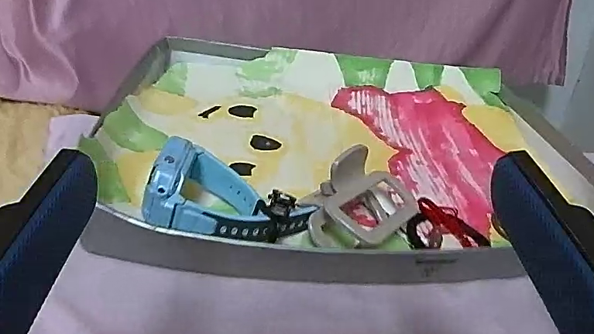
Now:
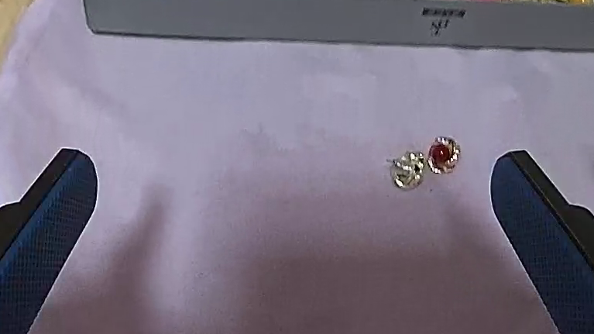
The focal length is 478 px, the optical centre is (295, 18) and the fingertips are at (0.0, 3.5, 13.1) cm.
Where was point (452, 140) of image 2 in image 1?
out of view
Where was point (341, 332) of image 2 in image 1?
out of view
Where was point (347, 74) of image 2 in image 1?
[337, 317]
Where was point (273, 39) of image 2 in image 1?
[267, 278]
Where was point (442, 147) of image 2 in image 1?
out of view
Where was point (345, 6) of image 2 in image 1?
[340, 259]
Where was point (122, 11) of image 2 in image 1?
[119, 243]
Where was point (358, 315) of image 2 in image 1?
out of view
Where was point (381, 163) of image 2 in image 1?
out of view
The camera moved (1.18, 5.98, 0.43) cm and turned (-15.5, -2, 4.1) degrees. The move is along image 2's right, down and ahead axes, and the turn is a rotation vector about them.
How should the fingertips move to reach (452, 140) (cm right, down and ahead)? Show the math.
In image 1: out of view, so can't triangulate
Depth by eye ≈ 18.3 cm
Right of the camera ≈ 6.4 cm
Down from the camera ≈ 5.0 cm
From the fingertips = (right, down, depth) - fingertips = (6.4, 5.0, 18.3) - (0.0, 3.5, 13.1) = (6.4, 1.5, 5.2) cm
Between the fingers? no
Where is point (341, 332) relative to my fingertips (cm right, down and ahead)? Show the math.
In image 1: out of view, so can't triangulate
Depth by eye ≈ 12.0 cm
Right of the camera ≈ 1.4 cm
Down from the camera ≈ 9.4 cm
From the fingertips = (right, down, depth) - fingertips = (1.4, 9.4, 12.0) - (0.0, 3.5, 13.1) = (1.4, 5.9, -1.1) cm
Between the fingers? no
